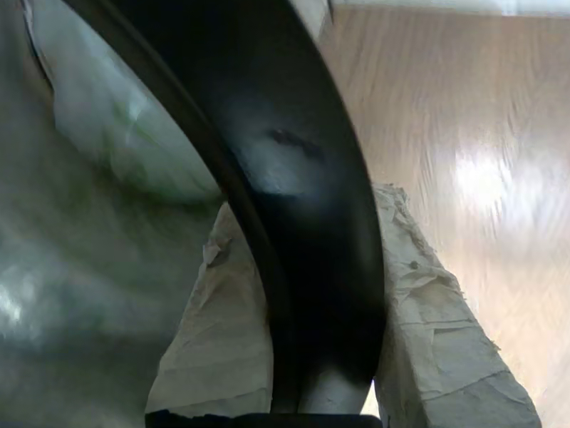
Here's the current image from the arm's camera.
Please report the distance between the lens and the spot at (545, 98). (in centimetres)
62.1
Please report the distance between the lens and the spot at (531, 124). (in centimetres)
63.4
Please report the distance between the lens and the spot at (360, 113). (in centimetres)
65.0
Please report the distance between the lens and the spot at (348, 10). (in centimetres)
61.1
Please report the distance between the lens and the spot at (387, 107). (in centimetres)
64.6
Please report the distance between the lens and the spot at (439, 31). (in centimetres)
60.8
how far away is the spot at (425, 160) from the camera in this shot
(in centimetres)
66.5
Estimate how far the spot at (439, 31) lies from the spot at (545, 98) in the physical scene. (in centimetres)
16.7
